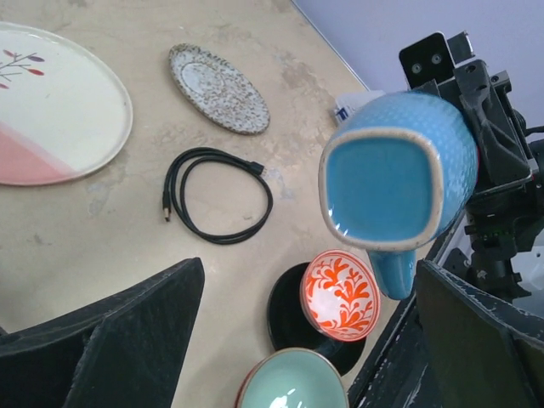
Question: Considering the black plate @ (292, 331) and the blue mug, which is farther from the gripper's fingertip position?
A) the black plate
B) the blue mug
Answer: A) the black plate

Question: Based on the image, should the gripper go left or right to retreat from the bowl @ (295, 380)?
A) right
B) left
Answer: A) right

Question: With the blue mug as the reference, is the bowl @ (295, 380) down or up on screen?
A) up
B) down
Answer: B) down

